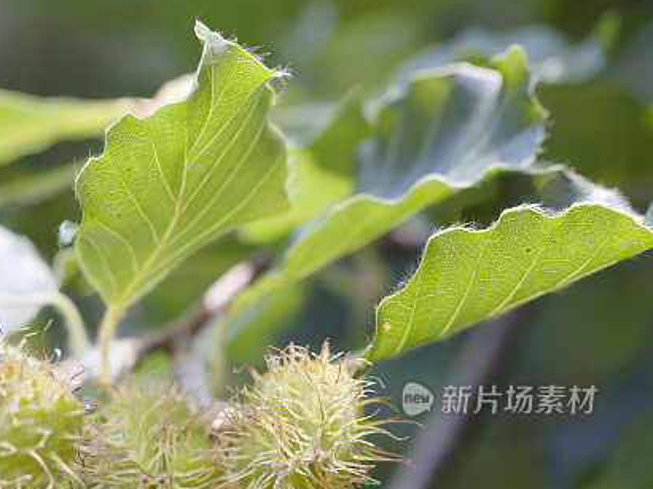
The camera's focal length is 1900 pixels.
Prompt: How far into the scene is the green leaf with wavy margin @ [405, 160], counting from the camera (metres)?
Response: I'd estimate 0.233 m.

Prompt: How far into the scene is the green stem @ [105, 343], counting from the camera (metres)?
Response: I'd estimate 0.217 m.

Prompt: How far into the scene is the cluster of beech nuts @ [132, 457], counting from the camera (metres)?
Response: I'd estimate 0.204 m.

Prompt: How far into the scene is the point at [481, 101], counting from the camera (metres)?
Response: I'd estimate 0.228 m.

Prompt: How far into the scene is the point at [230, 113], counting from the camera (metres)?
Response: I'd estimate 0.202 m.

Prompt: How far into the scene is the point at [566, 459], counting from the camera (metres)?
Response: I'd estimate 0.333 m.

